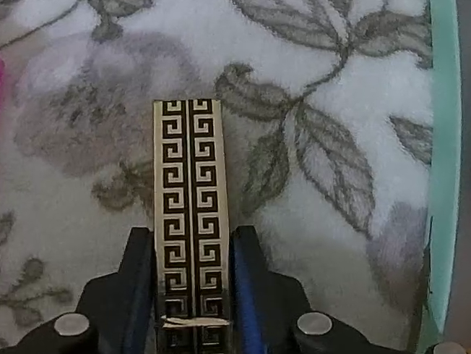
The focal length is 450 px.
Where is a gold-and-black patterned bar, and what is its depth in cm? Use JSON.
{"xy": [191, 193], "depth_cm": 12.0}
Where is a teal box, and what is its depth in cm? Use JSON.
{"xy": [443, 121], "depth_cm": 11.7}
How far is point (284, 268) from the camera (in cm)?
12.3
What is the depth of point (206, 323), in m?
0.10
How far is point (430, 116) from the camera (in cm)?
13.5
